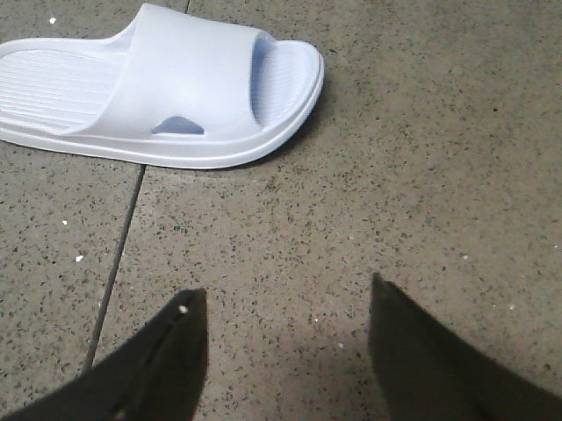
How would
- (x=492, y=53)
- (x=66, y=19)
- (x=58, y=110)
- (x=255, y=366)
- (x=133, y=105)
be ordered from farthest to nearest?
(x=66, y=19), (x=492, y=53), (x=58, y=110), (x=133, y=105), (x=255, y=366)

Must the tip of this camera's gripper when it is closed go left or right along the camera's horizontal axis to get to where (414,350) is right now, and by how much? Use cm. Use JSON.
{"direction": "right", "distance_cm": 2.3}

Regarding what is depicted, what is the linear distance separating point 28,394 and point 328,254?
0.554ft

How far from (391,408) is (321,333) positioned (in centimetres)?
12.8

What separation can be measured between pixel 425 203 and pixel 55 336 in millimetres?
221

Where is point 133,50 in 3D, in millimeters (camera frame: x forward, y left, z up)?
(256, 85, 88)

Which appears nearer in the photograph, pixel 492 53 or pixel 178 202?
pixel 178 202

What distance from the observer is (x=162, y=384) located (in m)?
0.081

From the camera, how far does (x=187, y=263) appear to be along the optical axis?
0.248m

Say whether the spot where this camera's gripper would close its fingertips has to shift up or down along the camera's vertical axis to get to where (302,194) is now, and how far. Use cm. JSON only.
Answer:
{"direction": "up", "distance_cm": 3.6}

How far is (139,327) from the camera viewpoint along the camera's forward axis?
230 mm

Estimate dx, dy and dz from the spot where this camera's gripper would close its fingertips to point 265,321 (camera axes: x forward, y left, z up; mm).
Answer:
(114, 10, -33)

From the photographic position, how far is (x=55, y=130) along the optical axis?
0.271 metres

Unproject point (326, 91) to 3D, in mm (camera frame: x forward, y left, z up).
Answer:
(315, -35, 79)

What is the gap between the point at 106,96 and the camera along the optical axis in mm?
281

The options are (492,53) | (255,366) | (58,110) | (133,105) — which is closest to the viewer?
(255,366)

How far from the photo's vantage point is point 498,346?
0.222 metres

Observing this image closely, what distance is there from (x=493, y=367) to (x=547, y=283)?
198 millimetres

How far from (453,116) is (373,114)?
5.4 centimetres

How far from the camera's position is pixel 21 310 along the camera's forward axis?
236 millimetres

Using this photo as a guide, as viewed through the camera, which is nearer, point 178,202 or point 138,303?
point 138,303

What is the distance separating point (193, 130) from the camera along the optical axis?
0.264 meters

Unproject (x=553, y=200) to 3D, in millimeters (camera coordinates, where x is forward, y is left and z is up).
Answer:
(265, -167, 0)

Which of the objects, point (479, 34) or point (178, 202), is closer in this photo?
point (178, 202)

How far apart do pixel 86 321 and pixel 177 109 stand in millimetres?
128

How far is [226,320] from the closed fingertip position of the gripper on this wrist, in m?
0.123

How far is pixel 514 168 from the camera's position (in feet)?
0.909
